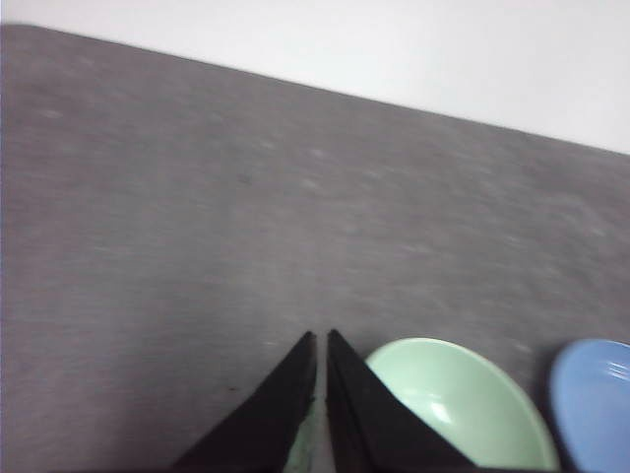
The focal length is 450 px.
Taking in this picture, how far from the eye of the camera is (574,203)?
0.68 m

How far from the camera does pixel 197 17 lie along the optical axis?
62.7cm

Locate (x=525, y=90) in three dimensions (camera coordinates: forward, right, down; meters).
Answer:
(0.768, 0.346, -0.251)

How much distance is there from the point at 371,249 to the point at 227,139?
223mm

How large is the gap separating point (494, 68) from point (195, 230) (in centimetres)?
57.8

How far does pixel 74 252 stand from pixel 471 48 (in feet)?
2.09

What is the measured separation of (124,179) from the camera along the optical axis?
1.428 ft

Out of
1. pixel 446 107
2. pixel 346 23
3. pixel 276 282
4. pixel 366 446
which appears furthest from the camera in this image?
pixel 446 107

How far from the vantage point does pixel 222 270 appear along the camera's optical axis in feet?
1.27

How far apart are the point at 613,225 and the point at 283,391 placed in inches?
28.51

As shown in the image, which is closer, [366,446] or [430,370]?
[366,446]

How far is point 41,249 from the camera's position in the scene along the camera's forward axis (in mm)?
351

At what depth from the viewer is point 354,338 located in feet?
1.24

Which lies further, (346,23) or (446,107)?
(446,107)

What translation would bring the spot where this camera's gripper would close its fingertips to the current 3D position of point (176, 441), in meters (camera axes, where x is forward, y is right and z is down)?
(0.156, -0.092, 0.098)

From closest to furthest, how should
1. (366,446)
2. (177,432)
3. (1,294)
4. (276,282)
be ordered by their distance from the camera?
(366,446) → (177,432) → (1,294) → (276,282)

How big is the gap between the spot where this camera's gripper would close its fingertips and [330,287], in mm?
289

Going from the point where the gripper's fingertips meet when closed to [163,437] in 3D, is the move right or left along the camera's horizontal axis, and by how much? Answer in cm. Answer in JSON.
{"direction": "left", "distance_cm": 9.9}

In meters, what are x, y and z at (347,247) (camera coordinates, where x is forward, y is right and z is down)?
(0.458, 0.026, 0.011)

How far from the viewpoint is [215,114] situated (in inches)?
22.48

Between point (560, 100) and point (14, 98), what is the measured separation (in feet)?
2.67

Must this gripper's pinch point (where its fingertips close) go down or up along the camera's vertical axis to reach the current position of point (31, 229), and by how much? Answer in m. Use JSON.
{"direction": "up", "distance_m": 0.036}

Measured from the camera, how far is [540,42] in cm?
71.1

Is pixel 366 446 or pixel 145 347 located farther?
pixel 145 347

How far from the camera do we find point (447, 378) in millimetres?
337

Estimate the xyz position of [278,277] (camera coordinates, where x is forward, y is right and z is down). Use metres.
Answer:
(0.401, -0.040, 0.036)

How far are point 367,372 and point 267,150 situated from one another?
0.47 meters
